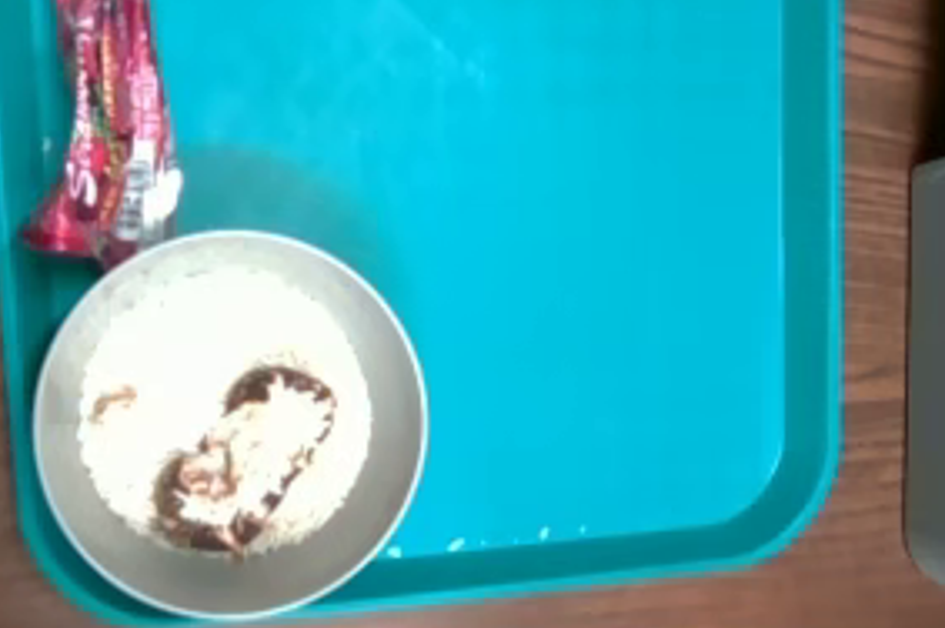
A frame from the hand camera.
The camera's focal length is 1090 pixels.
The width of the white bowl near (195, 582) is twelve centimetres.
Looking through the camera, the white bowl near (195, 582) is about thirty-five centimetres away.
